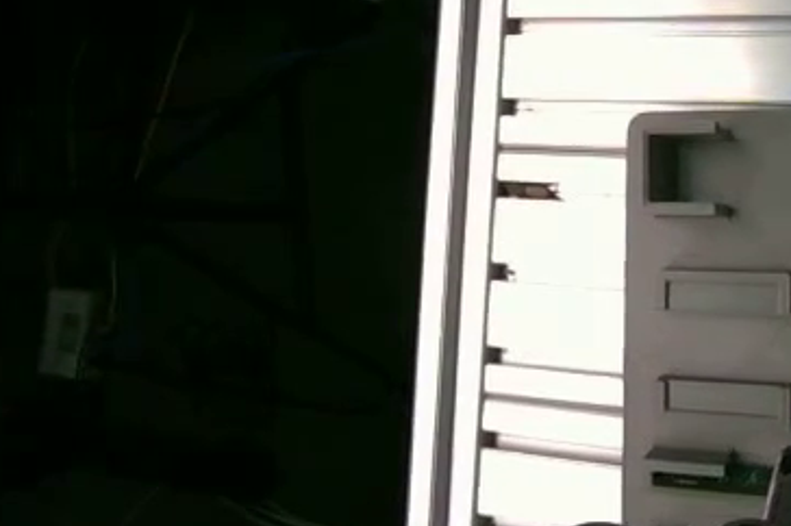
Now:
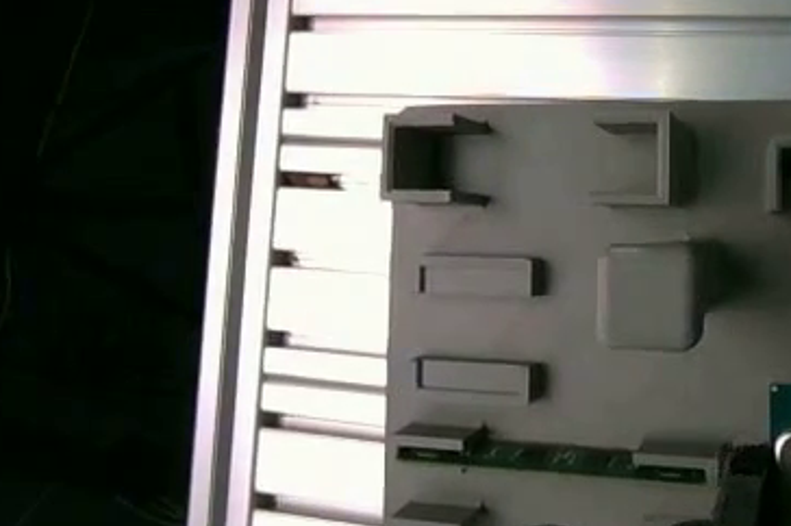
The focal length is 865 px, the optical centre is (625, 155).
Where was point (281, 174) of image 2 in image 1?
[498, 184]
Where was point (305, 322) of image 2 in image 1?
[522, 338]
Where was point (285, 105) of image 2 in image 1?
[501, 111]
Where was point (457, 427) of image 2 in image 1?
[705, 451]
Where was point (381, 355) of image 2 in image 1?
[615, 374]
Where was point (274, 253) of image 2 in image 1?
[492, 266]
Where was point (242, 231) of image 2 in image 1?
[458, 243]
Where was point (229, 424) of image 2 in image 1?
[448, 444]
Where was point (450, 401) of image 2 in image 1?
[701, 423]
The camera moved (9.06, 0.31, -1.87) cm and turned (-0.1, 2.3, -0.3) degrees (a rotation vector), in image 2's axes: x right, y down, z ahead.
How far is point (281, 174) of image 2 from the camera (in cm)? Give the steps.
Same point in image 1: (498, 184)
Lens distortion: small
Without the rotation = (498, 184) rotated by (0.1, -2.3, 0.3) degrees = (462, 182)
Parallax in x = 462 - 281 = 181 px
Pixels from centre = 462 - 625 = -163 px
Depth = (focal length * move right - pixels from centre * move ahead) / parallax = (865 * 9.06 - (-163) * (-1.87)) / 181 = (7836.9 - 304.81) / 181 = 7532.09 / 181 = 41.6 cm
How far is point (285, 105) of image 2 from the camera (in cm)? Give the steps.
Same point in image 1: (501, 111)
Lens distortion: small
Without the rotation = (501, 111) rotated by (0.1, -2.3, 0.3) degrees = (466, 108)
Parallax in x = 466 - 285 = 181 px
Pixels from centre = 466 - 625 = -159 px
Depth = (focal length * move right - pixels from centre * move ahead) / parallax = (865 * 9.06 - (-159) * (-1.87)) / 181 = (7836.9 - 297.33) / 181 = 7539.57 / 181 = 41.7 cm
